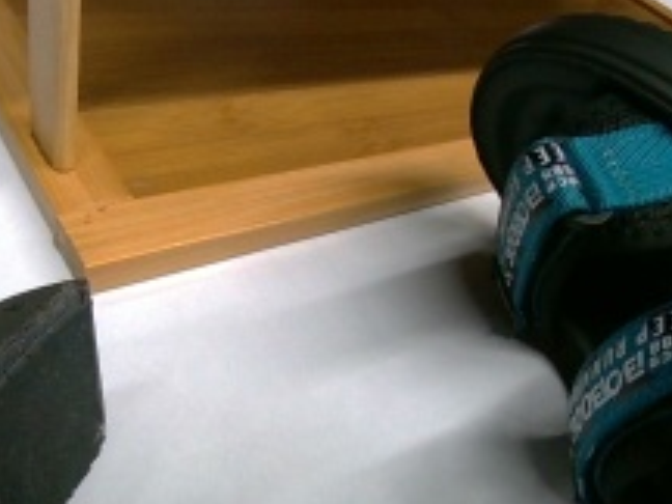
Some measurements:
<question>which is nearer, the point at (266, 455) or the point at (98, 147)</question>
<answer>The point at (266, 455)</answer>
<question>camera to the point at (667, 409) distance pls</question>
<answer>Approximately 12 cm</answer>
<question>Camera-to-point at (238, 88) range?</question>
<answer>Approximately 24 cm</answer>
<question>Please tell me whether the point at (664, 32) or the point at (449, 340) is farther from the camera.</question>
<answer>The point at (449, 340)</answer>
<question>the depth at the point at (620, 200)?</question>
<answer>Approximately 14 cm</answer>
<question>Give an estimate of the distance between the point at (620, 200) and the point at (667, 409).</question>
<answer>Approximately 5 cm</answer>
